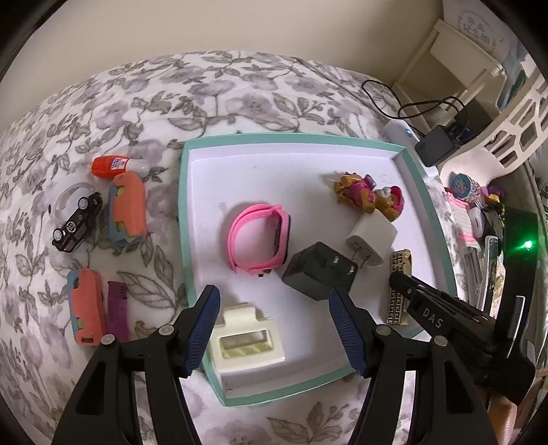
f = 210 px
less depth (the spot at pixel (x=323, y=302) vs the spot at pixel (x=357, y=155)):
The spot at pixel (x=323, y=302)
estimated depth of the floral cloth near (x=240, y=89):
251 mm
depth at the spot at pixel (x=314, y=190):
216 mm
